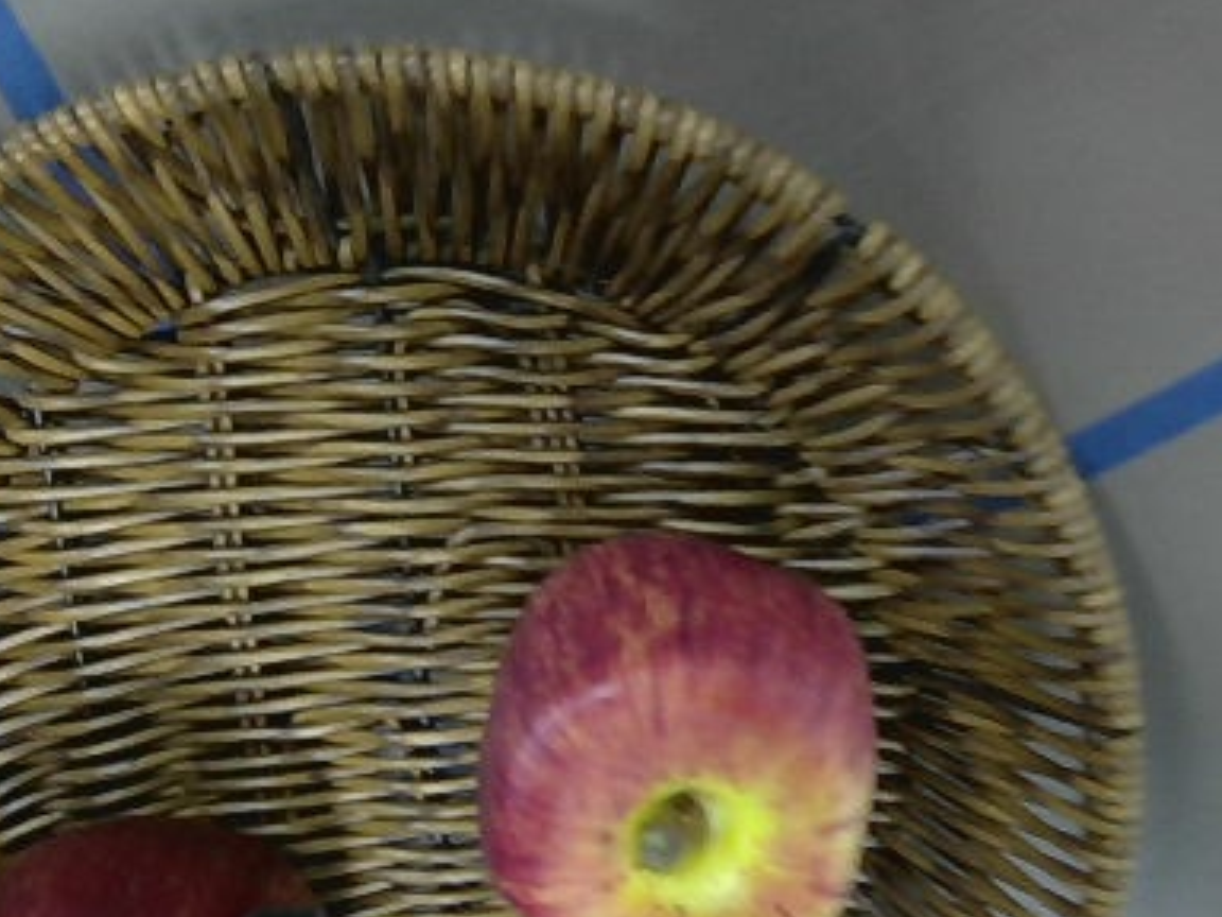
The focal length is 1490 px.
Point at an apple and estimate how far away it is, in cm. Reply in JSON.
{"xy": [676, 772], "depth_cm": 23.6}
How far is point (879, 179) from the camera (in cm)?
27.9
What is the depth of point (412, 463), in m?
0.287
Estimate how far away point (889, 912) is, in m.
0.310
